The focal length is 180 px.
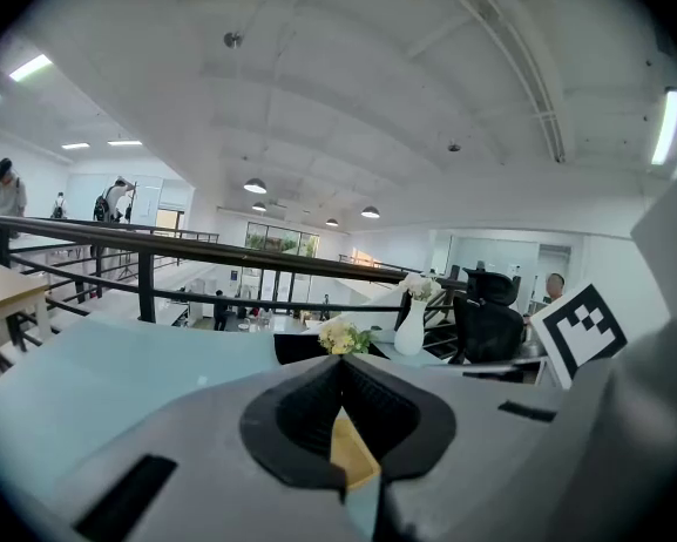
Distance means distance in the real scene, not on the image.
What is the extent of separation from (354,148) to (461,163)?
8.993 ft

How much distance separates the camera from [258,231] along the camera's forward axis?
648.1 centimetres

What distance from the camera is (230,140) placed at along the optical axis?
360.8cm

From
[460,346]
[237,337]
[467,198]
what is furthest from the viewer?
[467,198]

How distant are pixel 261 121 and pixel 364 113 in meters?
2.306

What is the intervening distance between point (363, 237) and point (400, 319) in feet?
21.195

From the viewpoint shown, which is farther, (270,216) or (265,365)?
(270,216)

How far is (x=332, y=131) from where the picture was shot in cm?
342.3

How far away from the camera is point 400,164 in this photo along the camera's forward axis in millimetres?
4308

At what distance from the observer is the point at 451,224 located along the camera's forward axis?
399.8 cm

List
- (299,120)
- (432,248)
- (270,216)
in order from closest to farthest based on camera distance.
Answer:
(299,120) < (432,248) < (270,216)

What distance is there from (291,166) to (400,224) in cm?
395.0

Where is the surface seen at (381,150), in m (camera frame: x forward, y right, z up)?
(3.861, 1.090, 3.006)

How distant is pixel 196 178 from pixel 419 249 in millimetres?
6612

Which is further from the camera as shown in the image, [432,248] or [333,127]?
[432,248]

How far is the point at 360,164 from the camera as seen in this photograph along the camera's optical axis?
4505 mm

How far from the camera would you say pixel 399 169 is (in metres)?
4.546

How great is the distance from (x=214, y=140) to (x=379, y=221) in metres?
5.811

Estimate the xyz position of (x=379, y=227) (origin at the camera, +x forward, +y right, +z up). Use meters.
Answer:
(6.360, 1.521, 1.630)

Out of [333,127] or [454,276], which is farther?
[454,276]

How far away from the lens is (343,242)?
731.5cm

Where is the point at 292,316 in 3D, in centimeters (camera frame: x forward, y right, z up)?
(818.5, -218.3, -216.8)

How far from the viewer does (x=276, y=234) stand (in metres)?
6.646
